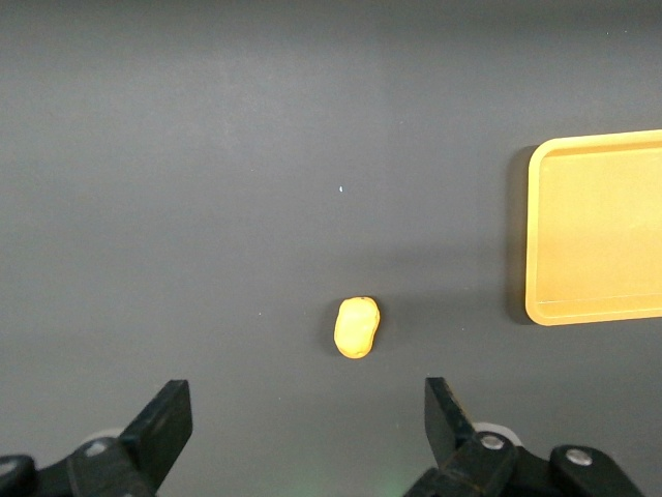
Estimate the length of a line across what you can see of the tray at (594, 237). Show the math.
Physical size ≈ 26.3 cm
Edges: (593, 136), (593, 321)
Size in pixels = 321 − 136 = 185 px
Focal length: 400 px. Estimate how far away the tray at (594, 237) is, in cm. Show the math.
Depth = focal length × physical size / size in pixels = 400 × 26.3 / 185 = 56.9 cm
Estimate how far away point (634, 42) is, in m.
0.522
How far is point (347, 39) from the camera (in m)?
0.521
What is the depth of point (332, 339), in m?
0.616
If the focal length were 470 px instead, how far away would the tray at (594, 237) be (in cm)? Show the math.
Depth = focal length × physical size / size in pixels = 470 × 26.3 / 185 = 66.8 cm
